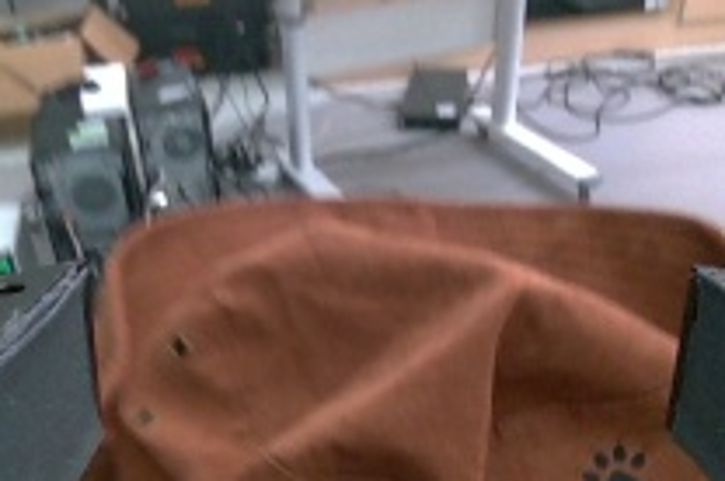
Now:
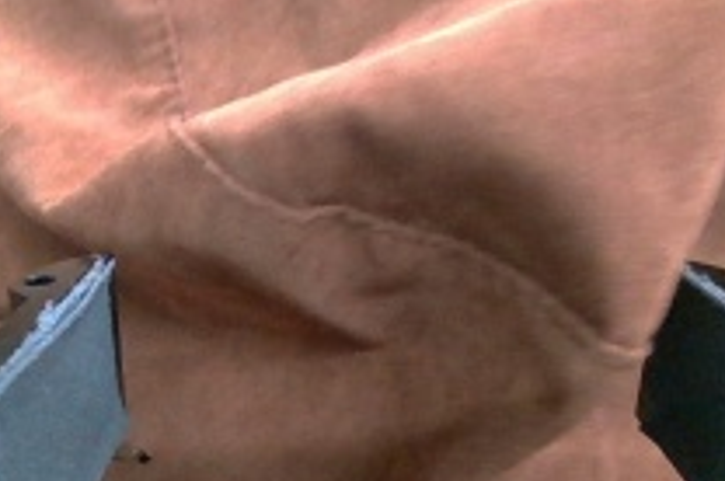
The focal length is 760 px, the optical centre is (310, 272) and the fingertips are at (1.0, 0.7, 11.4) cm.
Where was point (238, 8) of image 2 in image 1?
[275, 374]
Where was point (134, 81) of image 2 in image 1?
[232, 420]
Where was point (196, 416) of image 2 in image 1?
out of view
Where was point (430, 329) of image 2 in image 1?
out of view
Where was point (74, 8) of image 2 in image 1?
[195, 388]
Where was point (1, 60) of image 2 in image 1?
[165, 423]
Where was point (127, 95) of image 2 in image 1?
[231, 429]
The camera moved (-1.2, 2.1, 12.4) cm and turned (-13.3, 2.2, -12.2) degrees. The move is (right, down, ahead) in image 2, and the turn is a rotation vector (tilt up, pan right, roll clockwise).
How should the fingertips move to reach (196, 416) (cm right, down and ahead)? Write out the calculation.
Same point in image 1: out of view, so can't triangulate
Depth by eye ≈ 10.7 cm
Right of the camera = (x − centre x) × depth ÷ focal length = (196 − 310) × 10.7 ÷ 760 = -1.6 cm
Down from the camera = (y − centre y) × depth ÷ focal length = (416 − 272) × 10.7 ÷ 760 = 2.0 cm
From the fingertips = (right, down, depth) − fingertips = (-1.6, 2.0, 10.7) − (1.0, 0.7, 11.4) = (-2.6, 1.3, -0.7) cm
Between the fingers? maybe
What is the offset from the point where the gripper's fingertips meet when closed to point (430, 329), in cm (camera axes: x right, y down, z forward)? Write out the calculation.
Same point in image 1: out of view, so can't triangulate
Depth by eye ≈ 10.6 cm
Right of the camera = (x − centre x) × depth ÷ focal length = (430 − 310) × 10.6 ÷ 760 = 1.7 cm
Down from the camera = (y − centre y) × depth ÷ focal length = (329 − 272) × 10.6 ÷ 760 = 0.8 cm
From the fingertips = (right, down, depth) − fingertips = (1.7, 0.8, 10.6) − (1.0, 0.7, 11.4) = (0.7, 0.1, -0.8) cm
Between the fingers? yes
